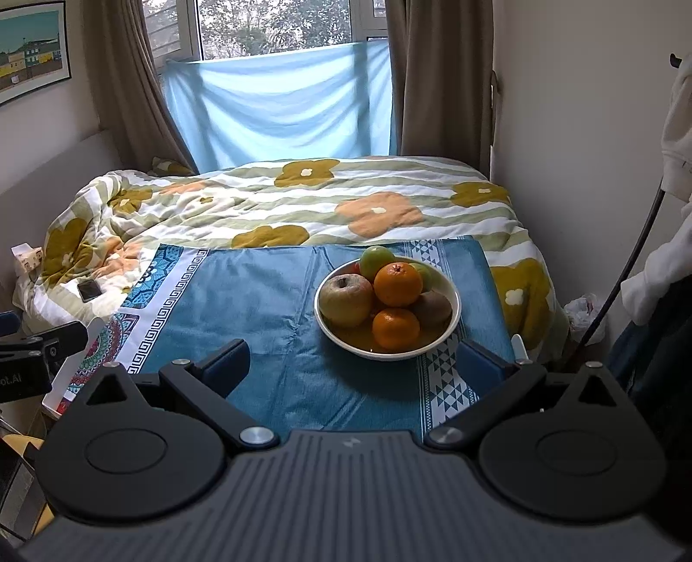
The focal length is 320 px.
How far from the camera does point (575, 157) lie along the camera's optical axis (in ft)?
2.65

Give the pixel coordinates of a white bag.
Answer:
[584,314]

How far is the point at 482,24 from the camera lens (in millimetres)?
1118

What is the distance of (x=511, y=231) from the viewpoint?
0.90m

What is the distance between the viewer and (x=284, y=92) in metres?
1.55

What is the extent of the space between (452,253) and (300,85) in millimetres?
1439

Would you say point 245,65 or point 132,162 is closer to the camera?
point 245,65

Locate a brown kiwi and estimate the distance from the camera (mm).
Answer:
(435, 308), 407 mm

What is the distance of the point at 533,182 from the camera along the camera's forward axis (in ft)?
3.65

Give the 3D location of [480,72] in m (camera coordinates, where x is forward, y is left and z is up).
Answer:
(1.272, -0.638, 0.951)

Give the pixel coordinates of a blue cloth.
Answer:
(260, 311)

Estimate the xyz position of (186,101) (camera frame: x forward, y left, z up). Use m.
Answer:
(1.538, 0.963, 0.975)

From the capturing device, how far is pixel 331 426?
325 mm

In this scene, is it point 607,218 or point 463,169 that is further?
point 463,169

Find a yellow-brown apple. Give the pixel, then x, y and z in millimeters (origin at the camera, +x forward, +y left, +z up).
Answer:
[346, 301], at (404, 4, -43)

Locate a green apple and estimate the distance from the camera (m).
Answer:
(377, 260), 0.444 m

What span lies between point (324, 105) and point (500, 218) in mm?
1168

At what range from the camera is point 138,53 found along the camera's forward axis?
118.9 cm

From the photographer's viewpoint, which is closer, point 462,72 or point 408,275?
point 408,275

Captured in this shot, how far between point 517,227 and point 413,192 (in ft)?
1.39

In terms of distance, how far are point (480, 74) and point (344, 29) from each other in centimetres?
74.0

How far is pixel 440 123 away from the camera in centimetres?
148.1
